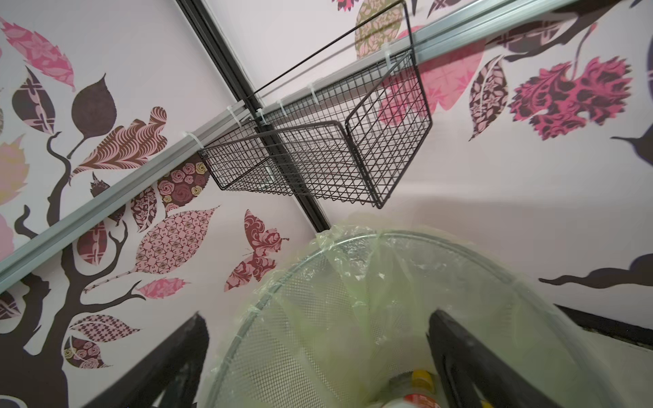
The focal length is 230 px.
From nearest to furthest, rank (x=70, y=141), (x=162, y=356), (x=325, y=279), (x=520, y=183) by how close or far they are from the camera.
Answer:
(x=162, y=356) → (x=325, y=279) → (x=520, y=183) → (x=70, y=141)

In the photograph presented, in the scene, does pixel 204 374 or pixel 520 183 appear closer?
pixel 204 374

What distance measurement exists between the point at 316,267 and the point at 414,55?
24.5 cm

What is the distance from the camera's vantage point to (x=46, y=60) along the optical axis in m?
0.326

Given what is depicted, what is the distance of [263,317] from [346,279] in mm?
99

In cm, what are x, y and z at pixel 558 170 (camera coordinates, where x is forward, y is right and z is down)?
(27.8, 29.5, -2.6)

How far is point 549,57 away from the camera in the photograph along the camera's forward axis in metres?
0.225

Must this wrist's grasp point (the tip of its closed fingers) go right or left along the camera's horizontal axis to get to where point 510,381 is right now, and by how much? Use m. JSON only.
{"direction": "right", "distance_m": 0.051}

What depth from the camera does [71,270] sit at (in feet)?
1.147

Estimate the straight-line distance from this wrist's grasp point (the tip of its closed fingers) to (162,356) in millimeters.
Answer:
52

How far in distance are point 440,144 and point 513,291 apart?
0.786 feet

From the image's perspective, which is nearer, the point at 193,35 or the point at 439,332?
the point at 439,332

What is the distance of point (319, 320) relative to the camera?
0.924 feet

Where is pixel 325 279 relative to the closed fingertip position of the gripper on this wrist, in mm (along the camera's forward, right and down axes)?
(177, 11, 45)

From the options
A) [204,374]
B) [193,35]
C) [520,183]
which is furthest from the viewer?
[193,35]

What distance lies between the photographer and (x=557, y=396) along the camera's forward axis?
0.129 m

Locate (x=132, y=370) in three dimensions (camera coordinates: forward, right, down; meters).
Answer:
(0.067, -0.054, 0.048)

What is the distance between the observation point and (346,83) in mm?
327

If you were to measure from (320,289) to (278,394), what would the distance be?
10.7cm

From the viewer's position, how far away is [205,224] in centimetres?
47.7

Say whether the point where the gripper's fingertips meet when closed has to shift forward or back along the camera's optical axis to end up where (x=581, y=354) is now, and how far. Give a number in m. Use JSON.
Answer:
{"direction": "forward", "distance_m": 0.021}

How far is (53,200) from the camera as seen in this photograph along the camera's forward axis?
33.5cm

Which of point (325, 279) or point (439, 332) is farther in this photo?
point (325, 279)

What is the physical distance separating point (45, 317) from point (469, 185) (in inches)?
25.96

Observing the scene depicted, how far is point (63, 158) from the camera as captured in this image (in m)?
0.339

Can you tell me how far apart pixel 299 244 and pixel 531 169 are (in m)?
0.505

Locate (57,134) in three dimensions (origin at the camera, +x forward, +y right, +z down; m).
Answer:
(0.336, -0.381, -0.081)
